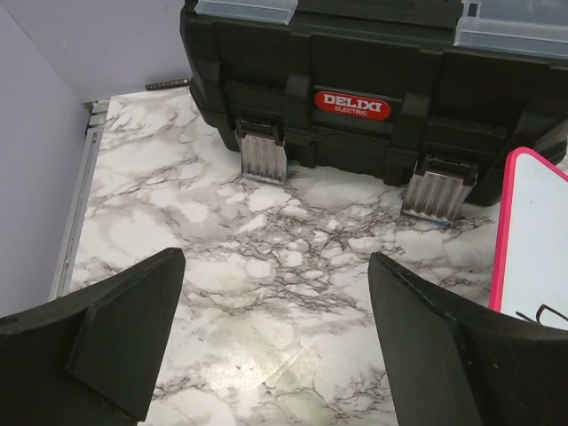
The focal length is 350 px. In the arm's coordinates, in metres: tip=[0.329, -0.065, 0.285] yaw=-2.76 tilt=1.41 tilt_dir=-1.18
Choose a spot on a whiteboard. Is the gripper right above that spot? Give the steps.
Whiteboard: pixel (529, 286)
Going straight down, the gripper lands at: (300, 359)
Error right in the image ≈ 0.173 m
Error up in the image ≈ 0.023 m
Image right, in the arm's axes = (cos(yaw), sin(yaw)) = (cos(-2.76), sin(-2.76)) = (-0.928, -0.372)
Image up, in the arm's axes = (-sin(yaw), cos(yaw)) = (0.372, -0.928)
Move = error right × image right + error up × image up = 0.173 × (-0.928, -0.372) + 0.023 × (0.372, -0.928) = (-0.152, -0.086) m
Target = tip + move = (0.329, -0.065) + (-0.152, -0.086) = (0.177, -0.151) m
Length of the move = √((-0.152)² + (-0.086)²) = 0.175 m
Lined up (within 0.02 m)? 0.175 ≥ 0.02, so no
